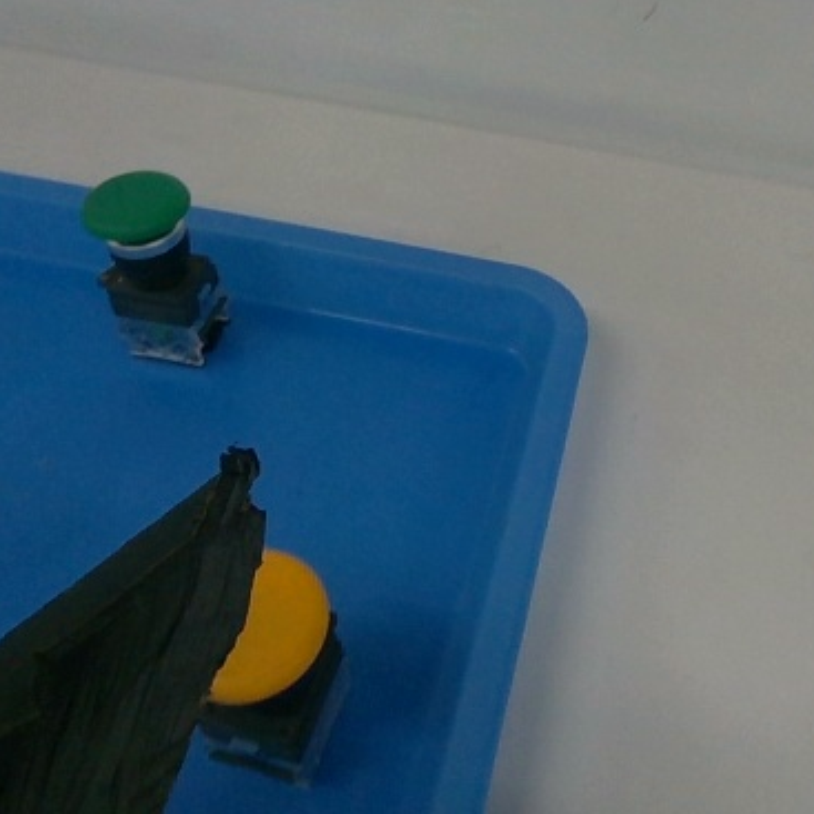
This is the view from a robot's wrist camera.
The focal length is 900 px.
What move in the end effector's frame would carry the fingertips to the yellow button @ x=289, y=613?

71mm left, 103mm down, 73mm forward

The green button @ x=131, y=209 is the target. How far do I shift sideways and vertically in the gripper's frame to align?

157mm left, 59mm down

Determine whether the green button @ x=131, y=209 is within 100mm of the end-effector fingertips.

No

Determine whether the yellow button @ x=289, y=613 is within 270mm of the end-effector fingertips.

Yes

